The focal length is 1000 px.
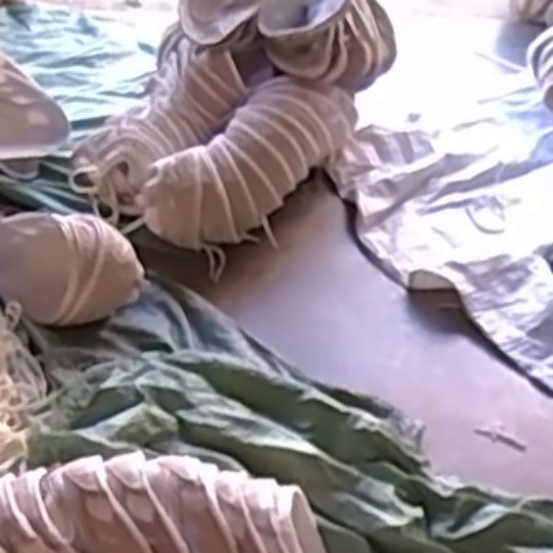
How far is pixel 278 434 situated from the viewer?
1.21 metres

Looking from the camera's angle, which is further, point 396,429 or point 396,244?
point 396,244

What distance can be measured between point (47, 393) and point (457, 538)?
533 millimetres

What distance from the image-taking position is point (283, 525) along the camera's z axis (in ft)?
3.38

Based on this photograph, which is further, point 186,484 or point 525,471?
point 525,471

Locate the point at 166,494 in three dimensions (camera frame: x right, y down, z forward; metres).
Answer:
(-0.112, 0.218, 1.029)

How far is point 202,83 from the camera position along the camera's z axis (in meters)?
1.71

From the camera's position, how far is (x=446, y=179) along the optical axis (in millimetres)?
1822

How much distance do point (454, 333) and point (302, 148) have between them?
1.233 feet

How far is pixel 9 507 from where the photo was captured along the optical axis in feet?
3.33

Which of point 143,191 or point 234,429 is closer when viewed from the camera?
point 234,429

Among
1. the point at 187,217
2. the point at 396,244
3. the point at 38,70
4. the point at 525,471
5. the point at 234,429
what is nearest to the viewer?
the point at 234,429

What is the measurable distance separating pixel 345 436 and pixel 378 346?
25.8 cm

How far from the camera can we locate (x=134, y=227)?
5.091 ft

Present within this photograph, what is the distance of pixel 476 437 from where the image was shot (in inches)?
54.56

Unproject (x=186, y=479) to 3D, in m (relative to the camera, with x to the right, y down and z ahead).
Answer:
(-0.093, 0.204, 1.035)

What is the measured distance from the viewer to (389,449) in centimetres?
125.6

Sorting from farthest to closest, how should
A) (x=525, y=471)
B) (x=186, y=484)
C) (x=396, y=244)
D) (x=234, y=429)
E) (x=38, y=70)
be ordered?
(x=38, y=70)
(x=396, y=244)
(x=525, y=471)
(x=234, y=429)
(x=186, y=484)

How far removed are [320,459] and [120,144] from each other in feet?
2.18

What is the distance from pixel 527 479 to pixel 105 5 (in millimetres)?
1507

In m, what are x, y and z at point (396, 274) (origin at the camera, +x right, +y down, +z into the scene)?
(0.191, -0.006, 1.623)

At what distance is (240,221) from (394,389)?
366 mm

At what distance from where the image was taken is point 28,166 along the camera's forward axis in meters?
1.68
